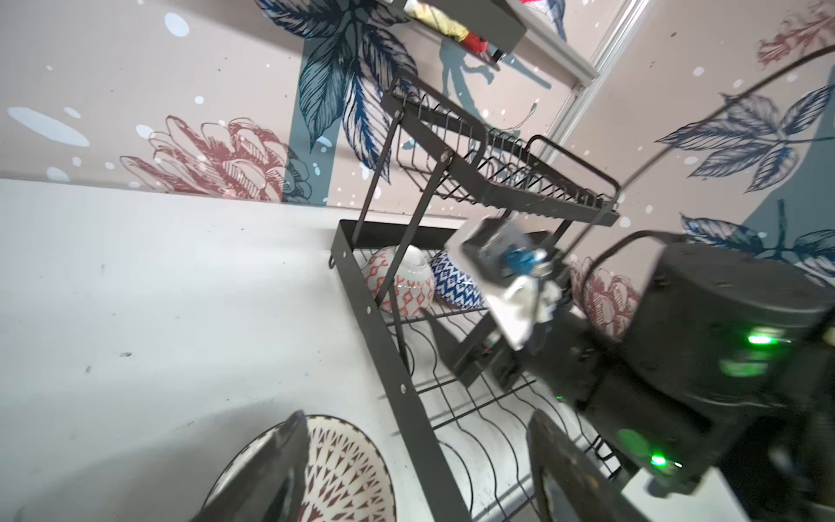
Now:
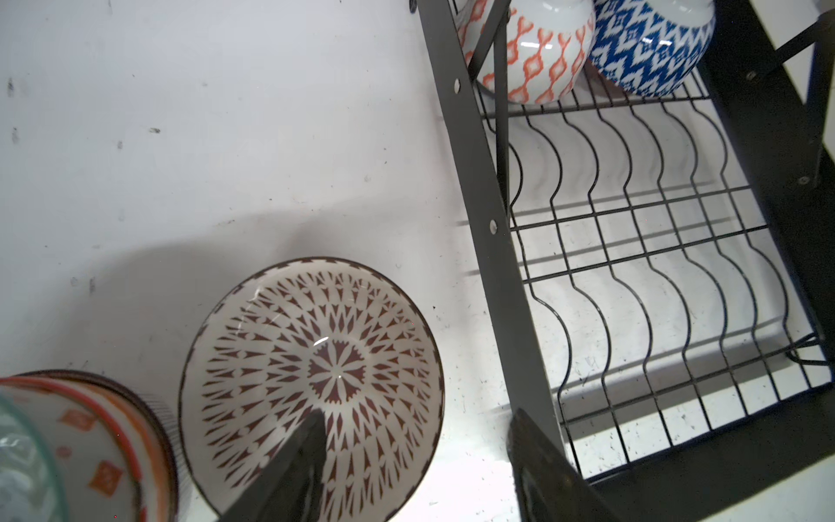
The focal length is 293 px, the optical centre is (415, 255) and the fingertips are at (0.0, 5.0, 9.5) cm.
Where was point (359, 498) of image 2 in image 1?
out of view
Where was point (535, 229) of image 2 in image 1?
[428, 392]
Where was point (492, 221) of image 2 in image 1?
[402, 384]
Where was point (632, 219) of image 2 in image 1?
[482, 378]
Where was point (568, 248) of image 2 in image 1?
[450, 402]
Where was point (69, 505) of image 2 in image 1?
out of view
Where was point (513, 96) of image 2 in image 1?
[400, 313]
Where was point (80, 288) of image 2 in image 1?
out of view
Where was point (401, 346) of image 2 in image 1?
[359, 501]
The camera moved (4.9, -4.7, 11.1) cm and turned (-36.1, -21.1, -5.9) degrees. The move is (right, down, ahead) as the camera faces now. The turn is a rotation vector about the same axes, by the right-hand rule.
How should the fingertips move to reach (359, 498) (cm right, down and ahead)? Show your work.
Same point in image 1: out of view, so can't triangulate
Estimated depth ≈ 14.1 cm
Right of the camera ≈ -2.7 cm
Down from the camera ≈ 11.0 cm
From the fingertips = (right, down, depth) - fingertips = (-2.7, 11.0, 14.1) - (0.0, 5.0, 9.5) = (-2.7, 6.0, 4.6) cm
Is that point where the fingertips would close? no
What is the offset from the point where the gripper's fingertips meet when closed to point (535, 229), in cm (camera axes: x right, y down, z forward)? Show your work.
Same point in image 1: (428, 392)
Lens distortion: small, but non-square pixels can throw off triangulation
Estimated depth ≈ 23.5 cm
Right of the camera ≈ 9.6 cm
Down from the camera ≈ -1.9 cm
From the fingertips = (right, down, depth) - fingertips = (9.6, -1.9, 23.5) - (0.0, 5.0, 9.5) = (9.6, -6.9, 14.0) cm
Is that point where the fingertips would close? no
